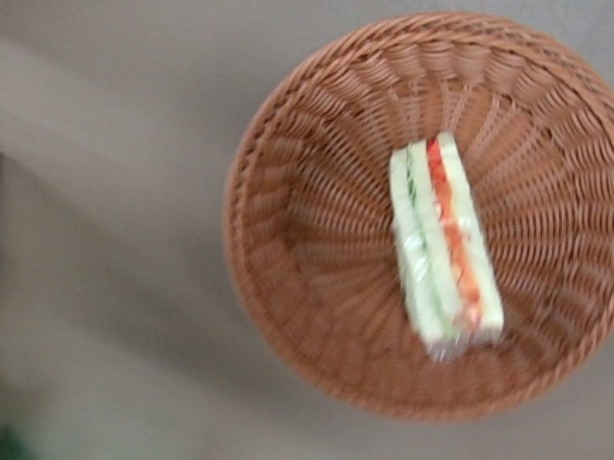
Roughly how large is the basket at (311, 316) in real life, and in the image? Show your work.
Physical size ~ 28.8 cm
Edges: (290, 364), (588, 67)
Apparent size = sqrt((588 - 290)**2 + (364 - 67)**2) = 421 px
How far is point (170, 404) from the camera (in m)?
0.549
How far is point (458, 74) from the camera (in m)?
0.368
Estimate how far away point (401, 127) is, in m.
0.393
